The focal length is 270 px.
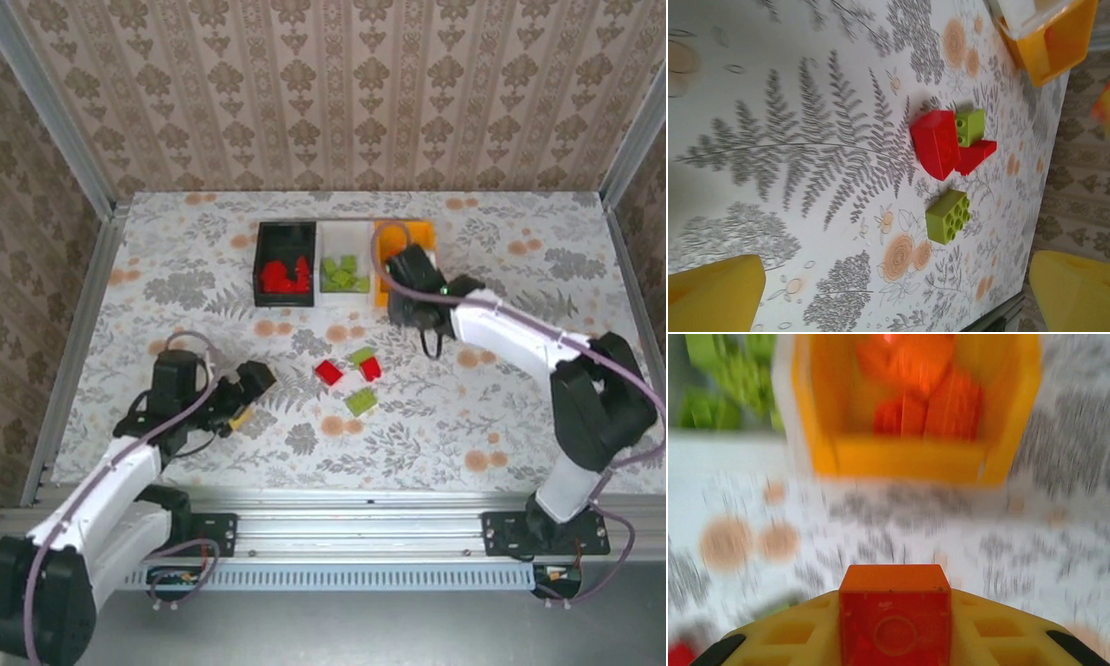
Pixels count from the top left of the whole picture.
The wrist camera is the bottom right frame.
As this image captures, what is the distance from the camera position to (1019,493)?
19.5 cm

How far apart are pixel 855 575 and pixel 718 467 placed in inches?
5.46

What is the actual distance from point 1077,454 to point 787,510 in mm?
220

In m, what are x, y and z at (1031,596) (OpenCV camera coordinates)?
(0.097, 0.067, 0.184)

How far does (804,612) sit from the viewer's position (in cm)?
7.4

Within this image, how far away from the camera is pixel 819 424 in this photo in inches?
5.87

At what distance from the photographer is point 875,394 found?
20.6 cm

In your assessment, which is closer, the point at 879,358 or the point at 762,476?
the point at 879,358

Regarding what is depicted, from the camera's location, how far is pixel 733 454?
16.8 cm

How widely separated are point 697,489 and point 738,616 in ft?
0.342

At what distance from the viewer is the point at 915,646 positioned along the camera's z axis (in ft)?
0.248

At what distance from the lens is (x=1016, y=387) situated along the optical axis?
13.0 cm

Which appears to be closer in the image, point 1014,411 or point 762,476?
point 1014,411

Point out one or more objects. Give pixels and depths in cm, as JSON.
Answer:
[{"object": "orange lego", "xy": [895, 625], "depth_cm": 7.5}, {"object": "orange-yellow bin", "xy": [909, 458], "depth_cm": 16.2}]

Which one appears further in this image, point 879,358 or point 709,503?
point 709,503

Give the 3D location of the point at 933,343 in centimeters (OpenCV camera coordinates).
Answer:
(2.7, -10.0, 17.1)

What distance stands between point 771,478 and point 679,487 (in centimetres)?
7.6

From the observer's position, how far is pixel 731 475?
0.212m
